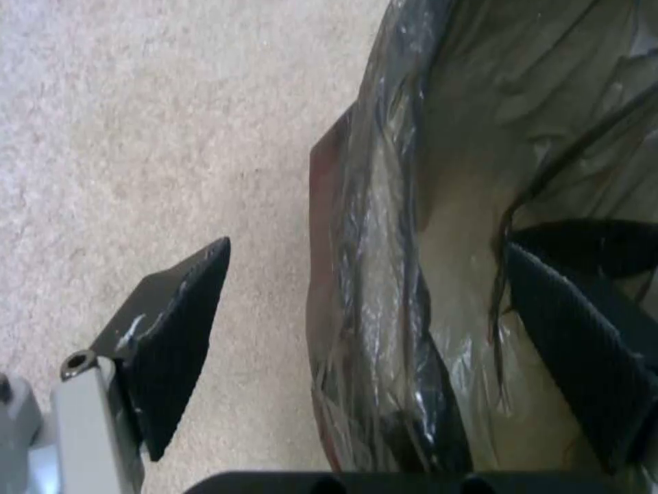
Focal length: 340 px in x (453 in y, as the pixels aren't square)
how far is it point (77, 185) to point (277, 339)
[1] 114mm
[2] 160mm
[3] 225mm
[3]
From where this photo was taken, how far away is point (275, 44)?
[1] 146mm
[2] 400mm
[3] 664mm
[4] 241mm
[2]
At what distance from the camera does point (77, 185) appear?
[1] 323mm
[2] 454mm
[1]
